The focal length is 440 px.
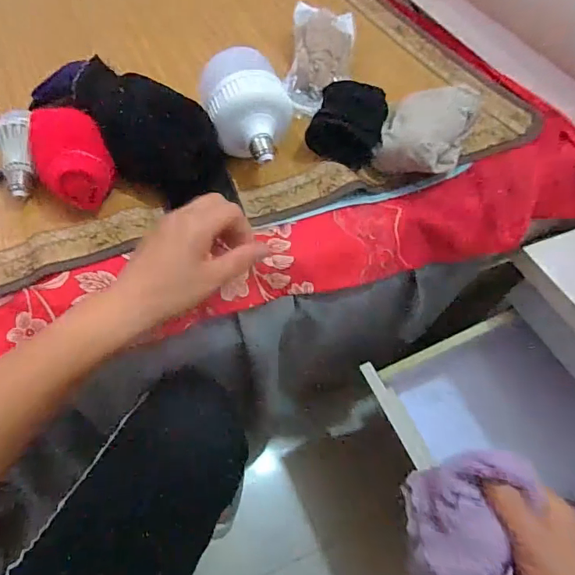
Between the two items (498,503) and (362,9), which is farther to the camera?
(362,9)

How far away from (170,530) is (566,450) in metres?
0.498

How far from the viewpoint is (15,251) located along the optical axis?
384 millimetres

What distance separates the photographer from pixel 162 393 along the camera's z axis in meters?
0.415

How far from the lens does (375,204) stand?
1.629ft

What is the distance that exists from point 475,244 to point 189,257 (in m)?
0.375

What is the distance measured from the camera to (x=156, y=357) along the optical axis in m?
0.409

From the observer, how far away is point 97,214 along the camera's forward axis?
1.371 ft

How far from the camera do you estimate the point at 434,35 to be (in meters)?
0.720

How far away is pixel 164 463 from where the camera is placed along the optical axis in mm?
414

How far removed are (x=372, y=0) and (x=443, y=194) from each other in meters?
0.475

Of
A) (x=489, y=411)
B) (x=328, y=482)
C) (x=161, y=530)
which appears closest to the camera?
(x=161, y=530)

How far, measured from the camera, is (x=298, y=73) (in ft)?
1.884

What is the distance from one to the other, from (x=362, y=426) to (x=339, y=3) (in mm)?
761

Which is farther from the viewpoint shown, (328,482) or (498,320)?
(328,482)

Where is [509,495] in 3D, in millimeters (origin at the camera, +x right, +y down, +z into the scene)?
(153, 146, 359)

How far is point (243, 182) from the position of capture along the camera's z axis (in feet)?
1.616

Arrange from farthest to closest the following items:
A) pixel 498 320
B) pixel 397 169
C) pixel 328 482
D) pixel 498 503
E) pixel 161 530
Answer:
pixel 328 482
pixel 498 320
pixel 397 169
pixel 161 530
pixel 498 503

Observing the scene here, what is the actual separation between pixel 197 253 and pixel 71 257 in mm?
166

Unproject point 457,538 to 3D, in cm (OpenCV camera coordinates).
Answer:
(11.7, 18.0, 35.8)

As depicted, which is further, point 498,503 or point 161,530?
point 161,530

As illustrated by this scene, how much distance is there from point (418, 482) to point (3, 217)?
0.453 m

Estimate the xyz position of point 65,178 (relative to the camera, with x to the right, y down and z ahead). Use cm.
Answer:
(-21.1, -10.4, 37.7)
